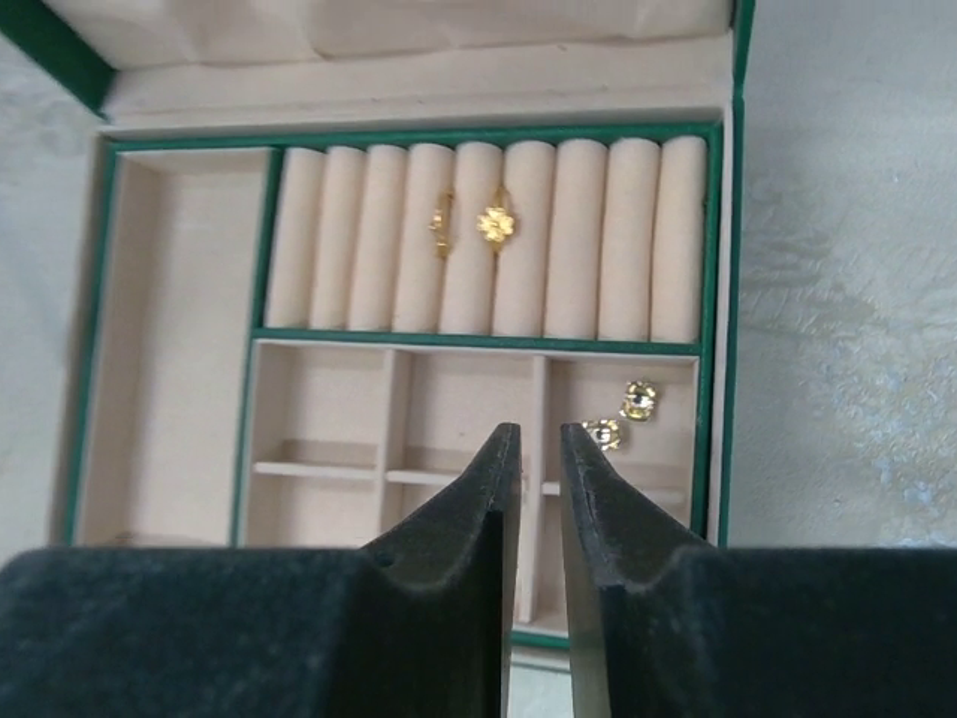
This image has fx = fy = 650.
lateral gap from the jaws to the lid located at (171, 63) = Left: 0.131 m.
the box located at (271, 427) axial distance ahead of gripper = 0.040 m.
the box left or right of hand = Left.
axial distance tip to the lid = 0.144 m.
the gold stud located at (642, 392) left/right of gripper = Right.
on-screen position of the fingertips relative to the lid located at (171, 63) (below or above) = Below.
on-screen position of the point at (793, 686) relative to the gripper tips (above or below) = Below.
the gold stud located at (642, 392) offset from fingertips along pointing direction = 0.037 m.
